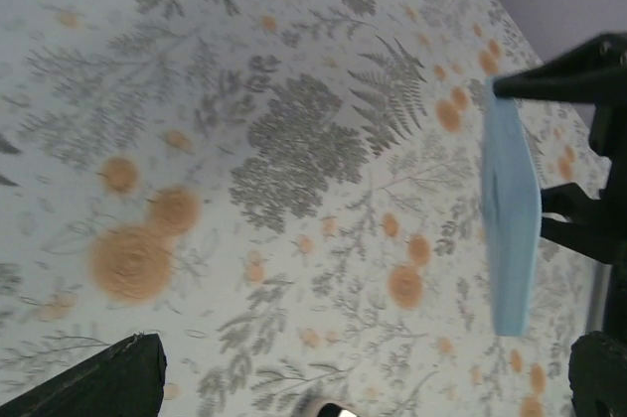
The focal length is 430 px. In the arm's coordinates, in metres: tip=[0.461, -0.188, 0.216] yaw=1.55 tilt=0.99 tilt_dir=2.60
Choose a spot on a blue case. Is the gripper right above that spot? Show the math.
Blue case: at (511, 199)
Where the gripper would land: (157, 368)
Offset right in the image ≈ 0.079 m
Offset up in the image ≈ 0.059 m
Image right, in the arm's axes = (cos(yaw), sin(yaw)) = (cos(1.55), sin(1.55)) = (0.021, 1.000)
Image up, in the arm's axes = (-sin(yaw), cos(yaw)) = (-1.000, 0.021)
Move = offset right × image right + offset up × image up = 0.079 × (0.021, 1.000) + 0.059 × (-1.000, 0.021) = (-0.057, 0.080) m
Target = tip + move = (0.461, -0.188) + (-0.057, 0.080) = (0.404, -0.108) m
Length of the move = √((-0.057)² + 0.080²) = 0.098 m
Lined up (within 0.02 m)? 0.098 ≥ 0.02, so no
